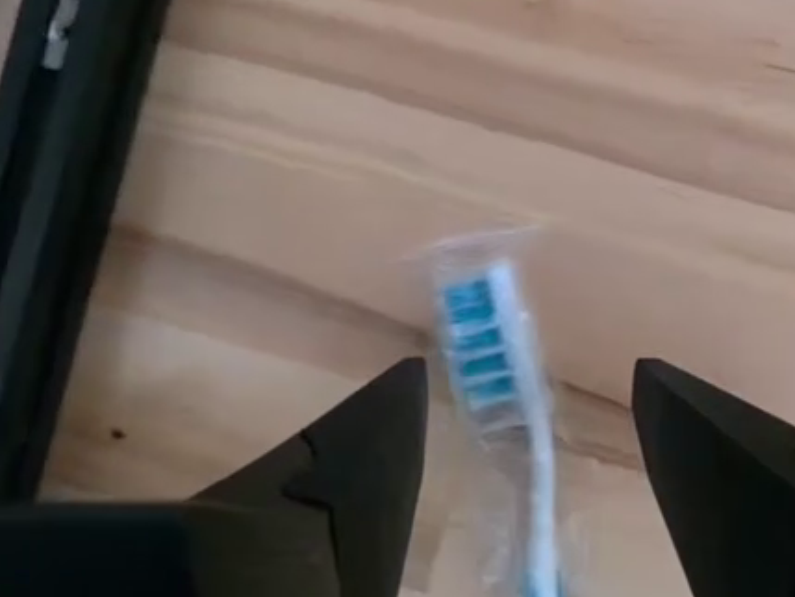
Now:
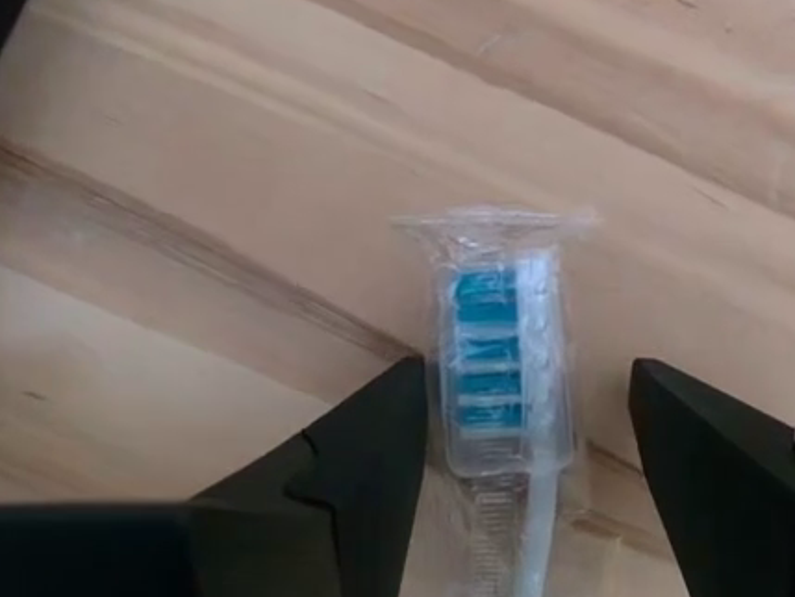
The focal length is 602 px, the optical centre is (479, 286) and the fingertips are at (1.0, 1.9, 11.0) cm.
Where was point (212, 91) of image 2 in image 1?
[279, 168]
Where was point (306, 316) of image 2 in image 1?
[369, 326]
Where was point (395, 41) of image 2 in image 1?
[414, 109]
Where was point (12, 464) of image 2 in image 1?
[185, 462]
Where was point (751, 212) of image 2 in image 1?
[706, 199]
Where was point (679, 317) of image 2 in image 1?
[653, 289]
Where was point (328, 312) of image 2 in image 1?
[383, 321]
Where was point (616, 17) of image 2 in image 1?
[582, 62]
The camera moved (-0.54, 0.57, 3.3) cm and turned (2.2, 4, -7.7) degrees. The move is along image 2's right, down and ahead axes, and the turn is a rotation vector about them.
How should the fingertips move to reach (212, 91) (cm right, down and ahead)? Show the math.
In image 1: (279, 168)
Lens distortion: small
With the camera's turn undone = (279, 168) rotated by (-2.2, -4, 7.7) degrees = (250, 160)
Disparity in y = 160 − 91 = 69 px
Pixels from centre = 160 − 286 = -126 px
Depth = (focal length × move down − pixels from centre × move ahead) ÷ disparity = (602 × 0.57 − (-126) × 3.3) ÷ 69 = (343.14 − (-415.8)) ÷ 69 = 758.94 ÷ 69 = 11.0 cm
Right of the camera = (x − centre x) × depth ÷ focal length = (212 − 479) × 11.0 ÷ 602 = -4.9 cm
Down from the camera = (y − centre y) × depth ÷ focal length = (91 − 286) × 11.0 ÷ 602 = -3.6 cm
From the fingertips = (right, down, depth) − fingertips = (-4.9, -3.6, 11.0) − (1.0, 1.9, 11.0) = (-5.9, -5.5, 0.0) cm
Between the fingers? no
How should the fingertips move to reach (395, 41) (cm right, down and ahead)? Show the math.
In image 1: (414, 109)
Lens distortion: small
With the camera's turn undone = (414, 109) rotated by (-2.2, -4, 7.7) degrees = (395, 123)
Disparity in y = 123 − 41 = 82 px
Pixels from centre = 123 − 286 = -163 px
Depth = (focal length × move down − pixels from centre × move ahead) ÷ disparity = (602 × 0.57 − (-163) × 3.3) ÷ 82 = (343.14 − (-537.9)) ÷ 82 = 881.04 ÷ 82 = 10.7 cm
Right of the camera = (x − centre x) × depth ÷ focal length = (395 − 479) × 10.7 ÷ 602 = -1.5 cm
Down from the camera = (y − centre y) × depth ÷ focal length = (41 − 286) × 10.7 ÷ 602 = -4.4 cm
From the fingertips = (right, down, depth) − fingertips = (-1.5, -4.4, 10.7) − (1.0, 1.9, 11.0) = (-2.5, -6.3, -0.3) cm
Between the fingers? no
